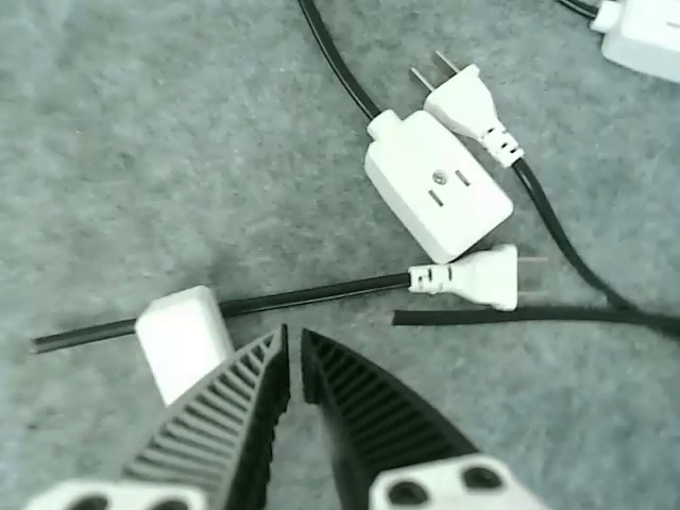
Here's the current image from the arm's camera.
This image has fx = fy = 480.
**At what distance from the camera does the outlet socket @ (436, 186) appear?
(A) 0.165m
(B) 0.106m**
(A) 0.165m

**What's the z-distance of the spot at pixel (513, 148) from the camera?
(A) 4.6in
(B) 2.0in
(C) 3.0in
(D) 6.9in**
(D) 6.9in

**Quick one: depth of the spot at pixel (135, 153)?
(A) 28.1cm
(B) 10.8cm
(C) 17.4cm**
(C) 17.4cm

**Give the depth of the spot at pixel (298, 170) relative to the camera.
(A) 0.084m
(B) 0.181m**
(B) 0.181m

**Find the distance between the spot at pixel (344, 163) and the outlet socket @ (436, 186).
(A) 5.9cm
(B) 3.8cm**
(B) 3.8cm

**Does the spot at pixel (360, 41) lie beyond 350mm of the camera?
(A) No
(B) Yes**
(A) No

